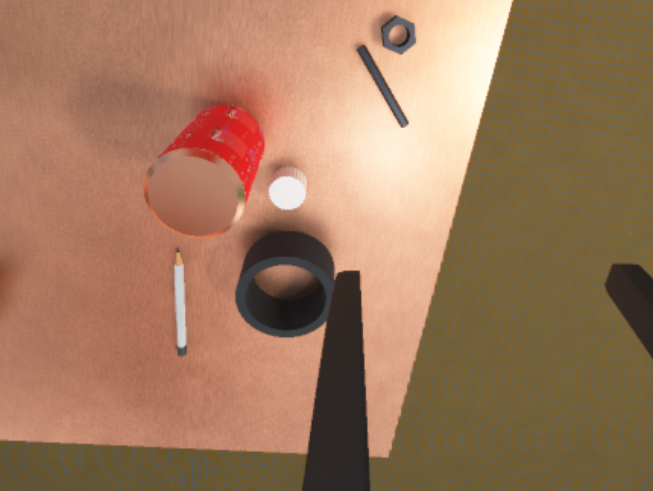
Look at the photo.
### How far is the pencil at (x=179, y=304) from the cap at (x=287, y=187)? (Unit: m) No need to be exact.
0.18 meters.

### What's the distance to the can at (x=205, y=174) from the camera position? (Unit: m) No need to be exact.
0.30 meters.

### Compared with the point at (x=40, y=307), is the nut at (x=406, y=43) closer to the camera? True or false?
True.

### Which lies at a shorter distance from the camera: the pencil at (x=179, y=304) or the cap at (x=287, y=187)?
The cap.

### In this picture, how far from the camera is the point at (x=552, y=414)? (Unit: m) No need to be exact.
1.74 meters.

